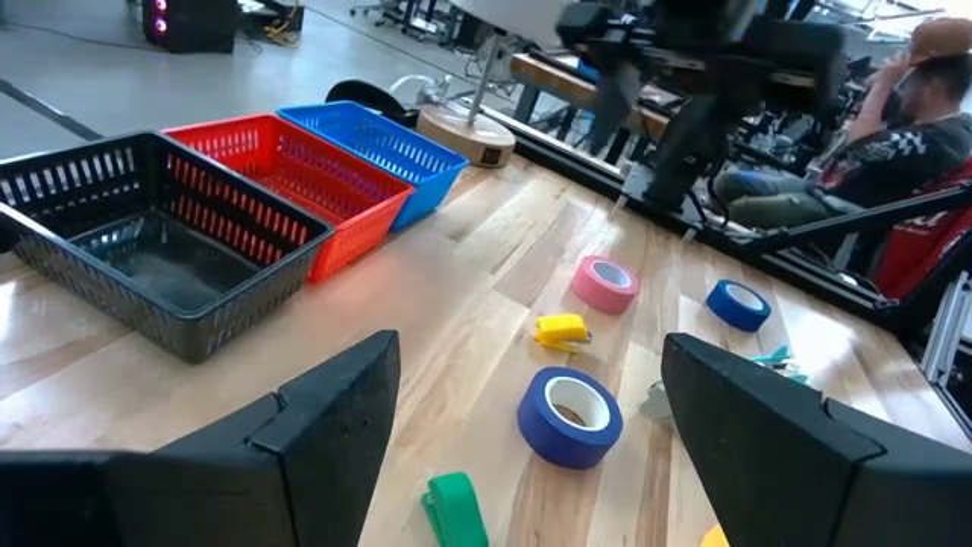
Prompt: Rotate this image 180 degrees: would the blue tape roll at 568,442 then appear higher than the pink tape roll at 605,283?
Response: yes

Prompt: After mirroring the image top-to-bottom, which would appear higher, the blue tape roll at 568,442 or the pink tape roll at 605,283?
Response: the blue tape roll

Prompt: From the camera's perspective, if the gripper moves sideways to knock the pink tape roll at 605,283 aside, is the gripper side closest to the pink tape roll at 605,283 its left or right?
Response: right

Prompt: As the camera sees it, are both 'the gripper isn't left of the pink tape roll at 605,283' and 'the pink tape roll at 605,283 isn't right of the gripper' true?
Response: no

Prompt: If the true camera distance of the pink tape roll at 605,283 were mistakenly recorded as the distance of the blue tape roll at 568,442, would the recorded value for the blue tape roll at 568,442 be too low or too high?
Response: too high

